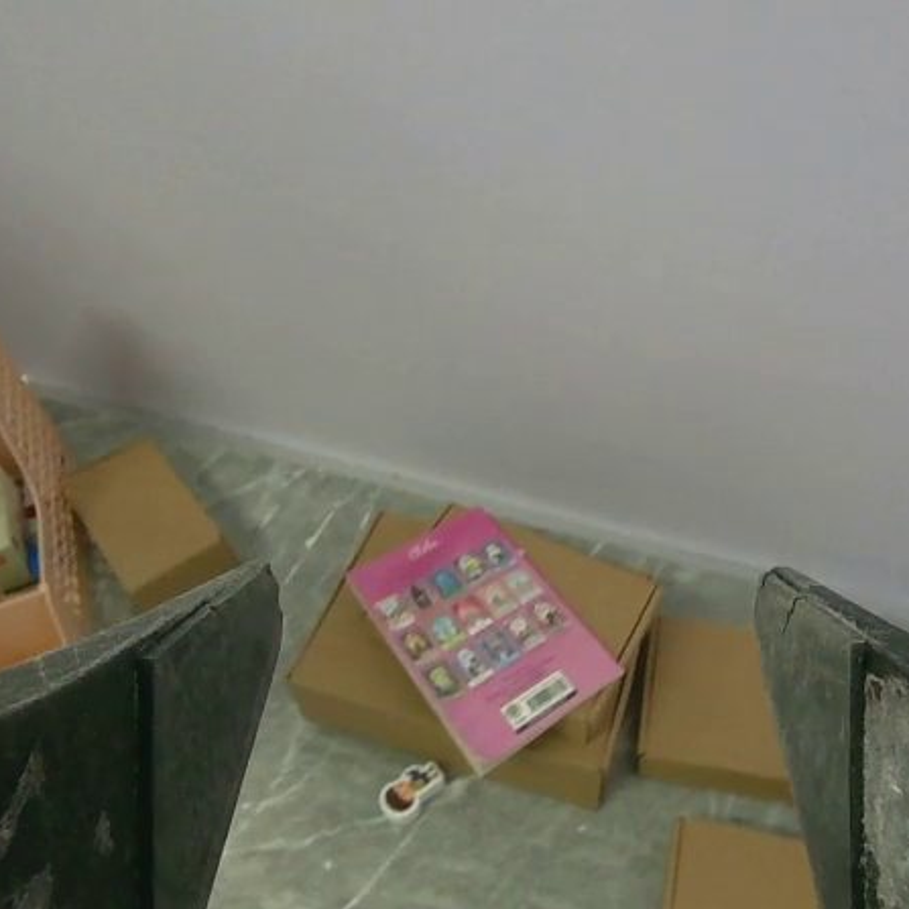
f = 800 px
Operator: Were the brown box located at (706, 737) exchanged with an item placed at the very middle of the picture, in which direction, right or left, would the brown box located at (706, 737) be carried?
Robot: Left.
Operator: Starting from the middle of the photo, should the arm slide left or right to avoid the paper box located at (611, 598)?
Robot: Left.
